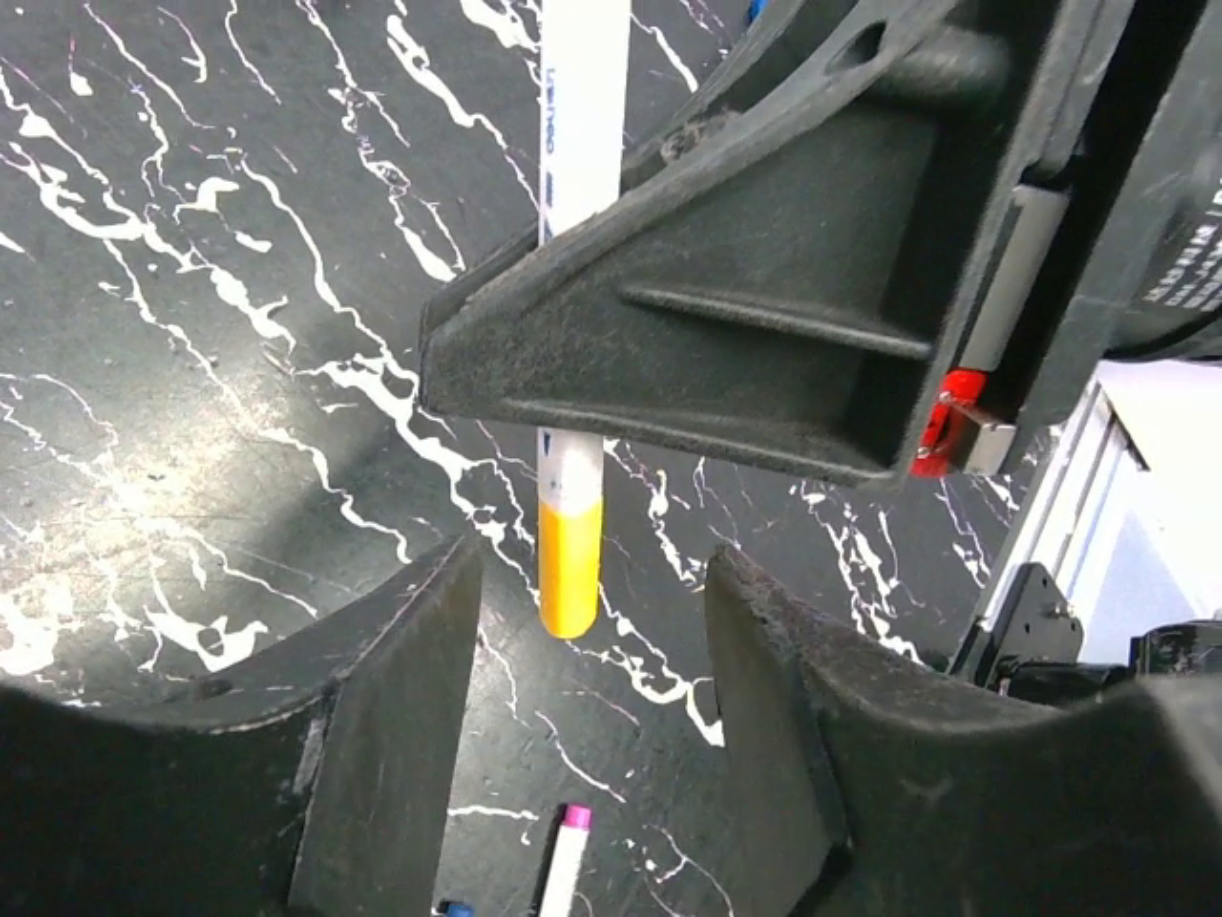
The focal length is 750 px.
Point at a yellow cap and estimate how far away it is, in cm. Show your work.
Location: (569, 539)
Edge pixels: (541, 569), (598, 569)
Apparent size = 598 - 541 = 57 px
Actual size ~ 1.1 cm
Depth = focal length * actual size / apparent size = 750 * 1.1 / 57 = 14.5 cm
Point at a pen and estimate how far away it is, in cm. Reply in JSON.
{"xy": [583, 48], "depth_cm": 10.7}
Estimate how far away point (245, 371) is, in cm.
24.7
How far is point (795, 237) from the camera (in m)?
0.117
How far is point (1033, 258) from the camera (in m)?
0.114
